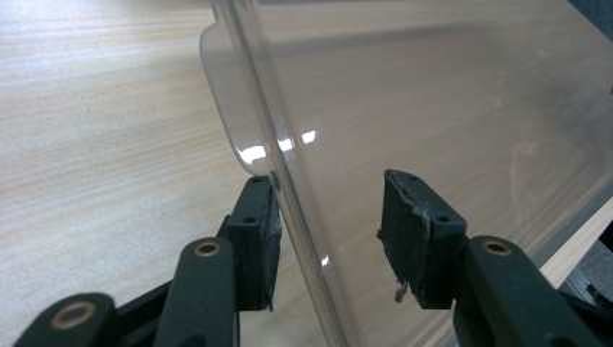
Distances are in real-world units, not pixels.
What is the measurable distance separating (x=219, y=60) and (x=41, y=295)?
0.414ft

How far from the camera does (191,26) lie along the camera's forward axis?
0.175m

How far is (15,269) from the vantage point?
0.096 meters

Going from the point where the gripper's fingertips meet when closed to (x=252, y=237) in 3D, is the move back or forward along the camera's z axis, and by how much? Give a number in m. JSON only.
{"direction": "back", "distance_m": 0.041}

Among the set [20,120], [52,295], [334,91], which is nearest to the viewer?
[52,295]

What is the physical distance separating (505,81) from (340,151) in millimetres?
208

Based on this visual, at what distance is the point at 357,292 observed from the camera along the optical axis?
0.117 meters

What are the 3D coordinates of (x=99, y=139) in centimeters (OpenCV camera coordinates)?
(-8.3, -1.3, 12.5)

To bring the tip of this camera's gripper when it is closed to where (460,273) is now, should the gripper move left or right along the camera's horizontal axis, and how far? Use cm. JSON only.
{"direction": "right", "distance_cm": 2.4}

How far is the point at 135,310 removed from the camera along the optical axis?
60mm

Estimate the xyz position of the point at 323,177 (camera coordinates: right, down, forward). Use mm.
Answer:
(9, 2, 153)

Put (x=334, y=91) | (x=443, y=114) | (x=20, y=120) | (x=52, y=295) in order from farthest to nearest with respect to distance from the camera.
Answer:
(x=443, y=114) → (x=334, y=91) → (x=20, y=120) → (x=52, y=295)

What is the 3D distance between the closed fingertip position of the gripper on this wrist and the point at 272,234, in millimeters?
35

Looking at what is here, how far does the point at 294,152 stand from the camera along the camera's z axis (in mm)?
154

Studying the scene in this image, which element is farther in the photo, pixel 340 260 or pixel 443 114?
pixel 443 114

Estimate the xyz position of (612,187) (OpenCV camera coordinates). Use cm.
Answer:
(25.6, 1.2, 25.9)

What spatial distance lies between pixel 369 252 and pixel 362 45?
15.1 cm

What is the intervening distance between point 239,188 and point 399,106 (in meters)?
0.125

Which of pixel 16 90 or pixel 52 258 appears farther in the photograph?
pixel 16 90

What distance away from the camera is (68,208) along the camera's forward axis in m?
0.109

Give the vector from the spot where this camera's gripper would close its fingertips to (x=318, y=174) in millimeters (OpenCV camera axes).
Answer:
(-4, -6, 40)

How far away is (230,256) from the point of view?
2.59 inches

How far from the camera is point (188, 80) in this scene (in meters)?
0.156

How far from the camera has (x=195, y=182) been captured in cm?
13.1

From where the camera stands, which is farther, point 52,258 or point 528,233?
point 528,233

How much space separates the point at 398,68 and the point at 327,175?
11.8cm

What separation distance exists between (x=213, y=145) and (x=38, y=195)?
65 millimetres
